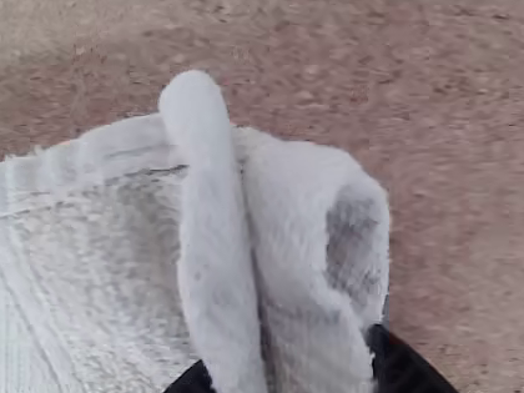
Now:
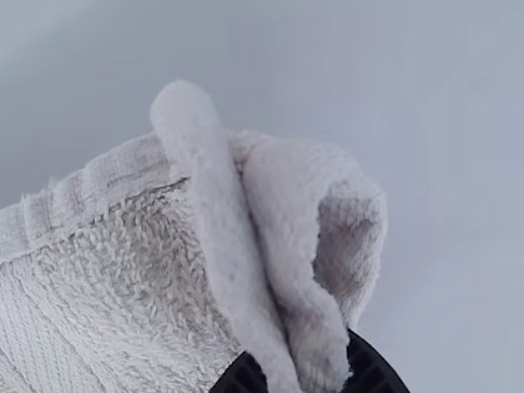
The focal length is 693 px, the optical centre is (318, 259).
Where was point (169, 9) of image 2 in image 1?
out of view
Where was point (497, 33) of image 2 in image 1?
out of view
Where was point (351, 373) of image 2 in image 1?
moved
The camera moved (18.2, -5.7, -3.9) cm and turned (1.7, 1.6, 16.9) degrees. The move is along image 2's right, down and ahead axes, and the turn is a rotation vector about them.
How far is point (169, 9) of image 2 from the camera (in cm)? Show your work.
Same point in image 1: out of view, so can't triangulate
Estimated depth ≈ 15.3 cm
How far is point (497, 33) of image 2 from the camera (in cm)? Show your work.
Same point in image 1: out of view, so can't triangulate
Estimated depth ≈ 15.2 cm
